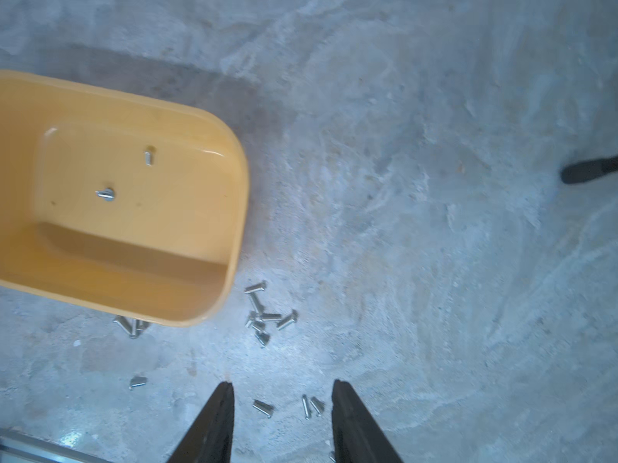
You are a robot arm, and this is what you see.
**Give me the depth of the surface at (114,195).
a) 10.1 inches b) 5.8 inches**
a) 10.1 inches

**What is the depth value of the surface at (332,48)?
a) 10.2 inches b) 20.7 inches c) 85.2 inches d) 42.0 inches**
a) 10.2 inches

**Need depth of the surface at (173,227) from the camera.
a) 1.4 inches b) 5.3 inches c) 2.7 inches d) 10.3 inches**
d) 10.3 inches

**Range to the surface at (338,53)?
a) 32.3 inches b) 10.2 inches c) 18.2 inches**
b) 10.2 inches

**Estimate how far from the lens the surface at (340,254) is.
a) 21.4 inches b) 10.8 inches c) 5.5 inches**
b) 10.8 inches

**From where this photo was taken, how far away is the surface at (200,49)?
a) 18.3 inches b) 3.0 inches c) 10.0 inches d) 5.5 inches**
c) 10.0 inches

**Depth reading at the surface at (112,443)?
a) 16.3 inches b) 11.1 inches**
b) 11.1 inches

